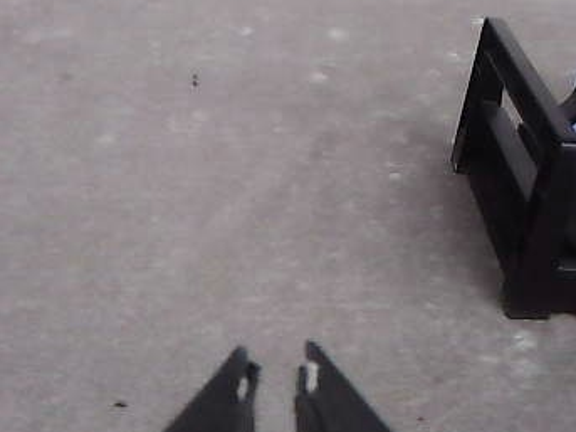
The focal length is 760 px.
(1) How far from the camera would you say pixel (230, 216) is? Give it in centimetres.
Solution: 34.9 centimetres.
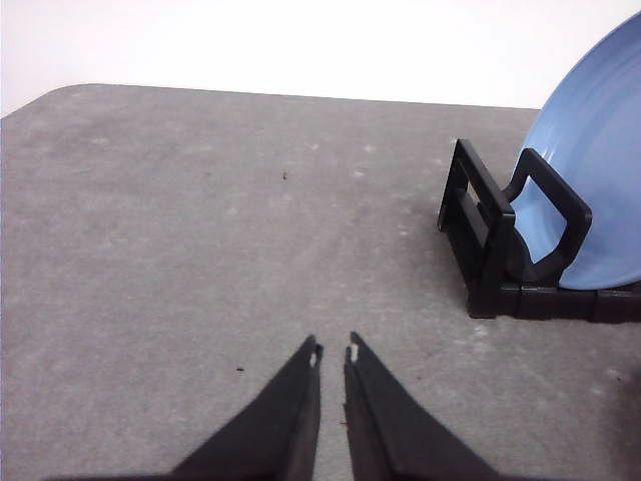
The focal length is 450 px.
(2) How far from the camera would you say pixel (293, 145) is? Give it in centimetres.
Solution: 53.5 centimetres.
